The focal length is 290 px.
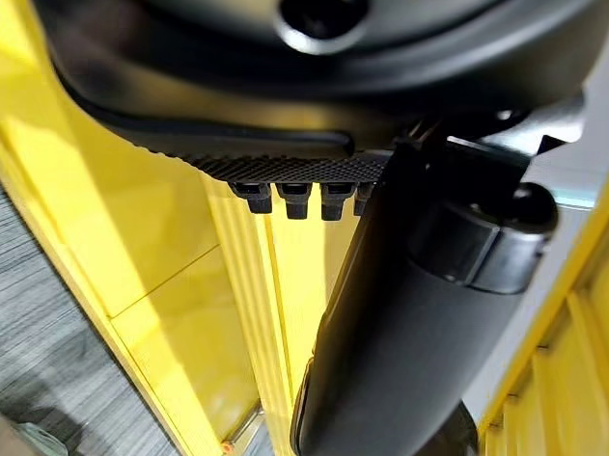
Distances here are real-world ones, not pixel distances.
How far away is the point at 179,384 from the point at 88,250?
45.2cm

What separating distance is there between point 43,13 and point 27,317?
2.628 ft

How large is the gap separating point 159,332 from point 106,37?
74.0cm

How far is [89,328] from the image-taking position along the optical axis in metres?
0.732

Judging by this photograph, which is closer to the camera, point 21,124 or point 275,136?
point 275,136

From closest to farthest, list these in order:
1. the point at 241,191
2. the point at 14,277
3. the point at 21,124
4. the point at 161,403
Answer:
the point at 241,191 → the point at 21,124 → the point at 14,277 → the point at 161,403

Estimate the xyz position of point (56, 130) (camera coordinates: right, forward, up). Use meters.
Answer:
(-0.346, 0.435, 0.136)

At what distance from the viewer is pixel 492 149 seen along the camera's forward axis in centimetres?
5.9

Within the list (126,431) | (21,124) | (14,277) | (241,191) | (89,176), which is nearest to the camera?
(241,191)

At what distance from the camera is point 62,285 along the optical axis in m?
0.662

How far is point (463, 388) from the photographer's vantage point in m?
0.081

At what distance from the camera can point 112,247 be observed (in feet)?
1.770

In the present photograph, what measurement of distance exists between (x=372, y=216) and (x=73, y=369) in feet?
3.042

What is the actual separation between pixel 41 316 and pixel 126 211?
33.0 centimetres

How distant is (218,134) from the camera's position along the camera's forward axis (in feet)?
0.204

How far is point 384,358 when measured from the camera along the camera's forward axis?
3.12 inches

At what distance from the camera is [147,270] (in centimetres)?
61.0

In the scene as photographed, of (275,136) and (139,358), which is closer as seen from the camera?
(275,136)

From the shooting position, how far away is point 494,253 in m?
0.059

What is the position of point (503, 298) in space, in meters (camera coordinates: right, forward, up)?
(0.046, 0.065, -0.016)

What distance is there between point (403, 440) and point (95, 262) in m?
0.577

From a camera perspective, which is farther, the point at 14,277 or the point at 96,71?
the point at 14,277

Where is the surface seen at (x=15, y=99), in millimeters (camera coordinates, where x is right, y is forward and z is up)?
(-362, 389, 161)
